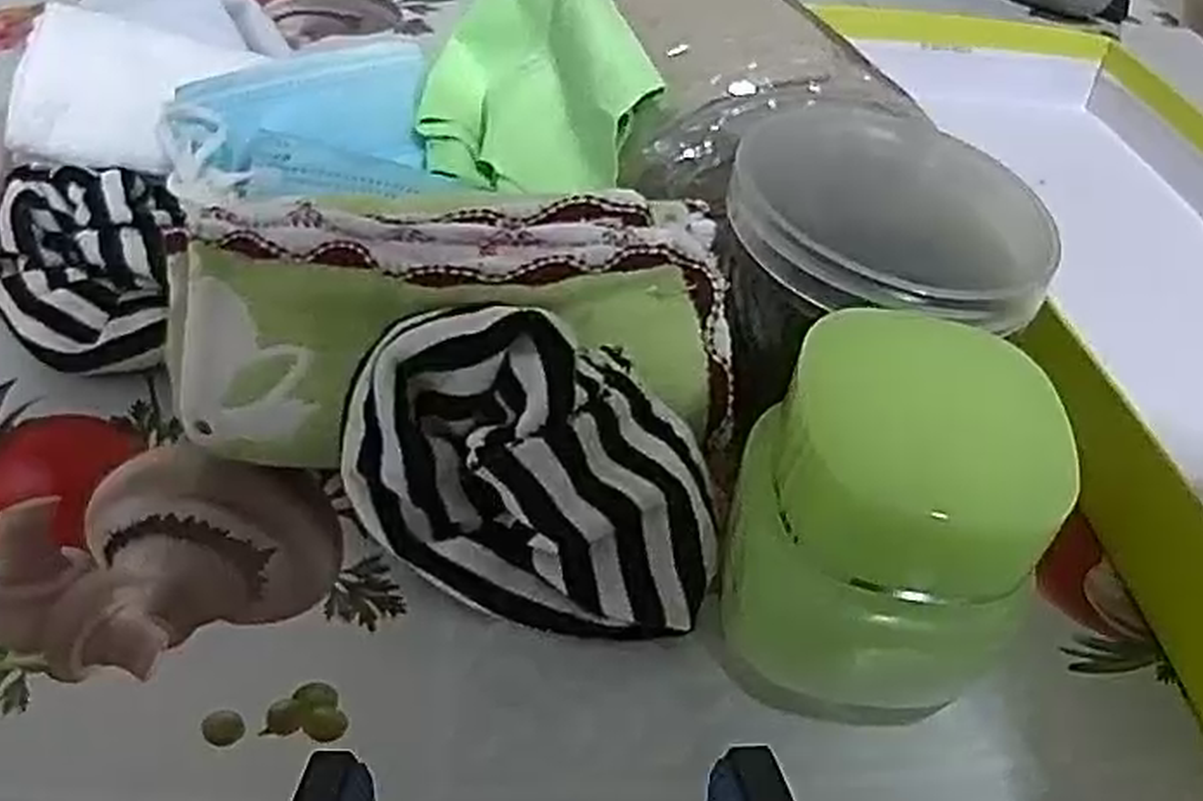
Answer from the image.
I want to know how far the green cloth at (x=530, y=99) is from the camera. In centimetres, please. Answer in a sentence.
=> From where the picture was taken, the green cloth at (x=530, y=99) is about 25 cm away.
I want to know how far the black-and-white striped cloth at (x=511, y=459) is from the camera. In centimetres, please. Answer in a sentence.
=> From where the picture was taken, the black-and-white striped cloth at (x=511, y=459) is about 17 cm away.
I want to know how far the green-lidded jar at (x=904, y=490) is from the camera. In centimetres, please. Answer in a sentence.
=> From where the picture was taken, the green-lidded jar at (x=904, y=490) is about 15 cm away.
